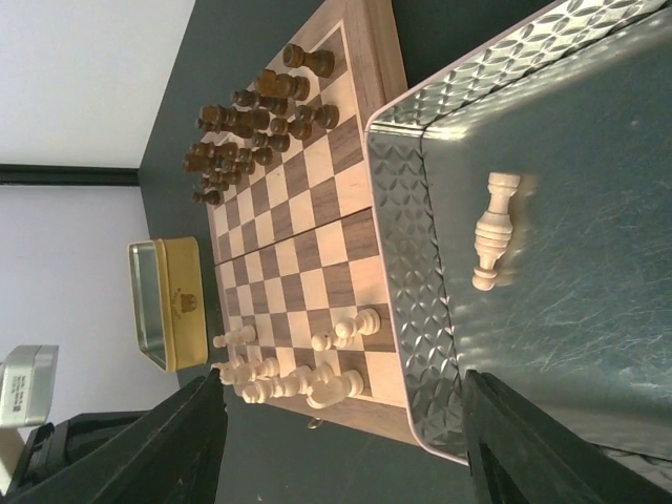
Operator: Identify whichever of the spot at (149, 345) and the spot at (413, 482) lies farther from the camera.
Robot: spot at (149, 345)
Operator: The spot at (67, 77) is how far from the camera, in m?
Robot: 0.608
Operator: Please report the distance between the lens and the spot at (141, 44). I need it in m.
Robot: 0.596
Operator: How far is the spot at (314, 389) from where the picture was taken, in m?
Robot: 0.256
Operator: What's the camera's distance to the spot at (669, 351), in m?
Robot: 0.155
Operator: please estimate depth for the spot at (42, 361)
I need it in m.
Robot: 0.245
